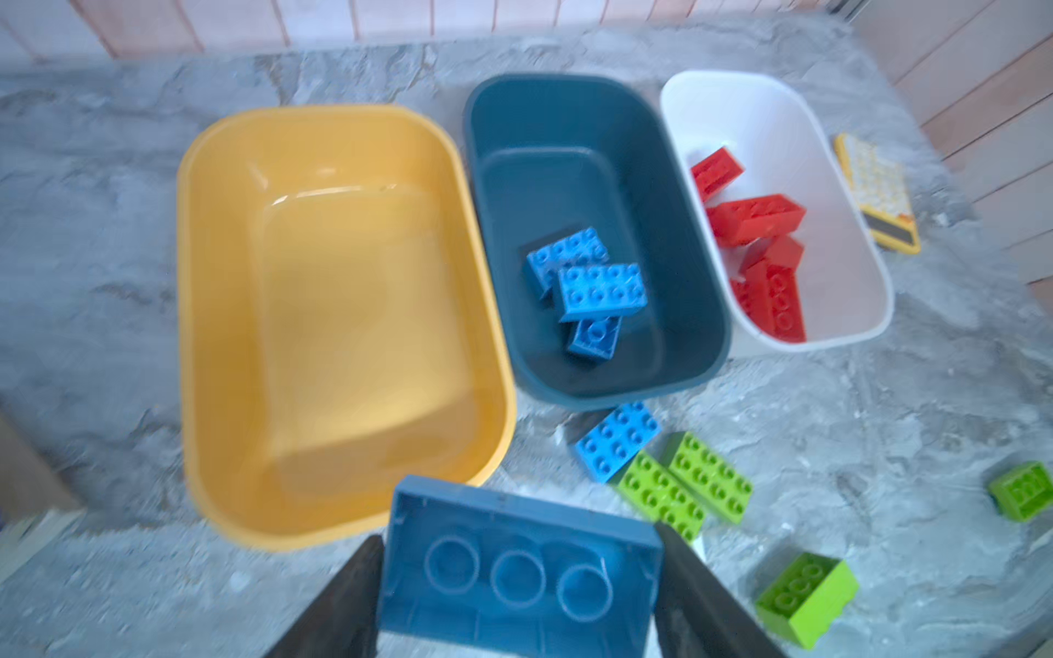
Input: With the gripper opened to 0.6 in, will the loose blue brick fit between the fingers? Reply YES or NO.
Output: NO
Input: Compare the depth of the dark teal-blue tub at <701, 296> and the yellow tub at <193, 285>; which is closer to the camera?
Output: the yellow tub
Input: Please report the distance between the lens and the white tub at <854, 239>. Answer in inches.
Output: around 13 in
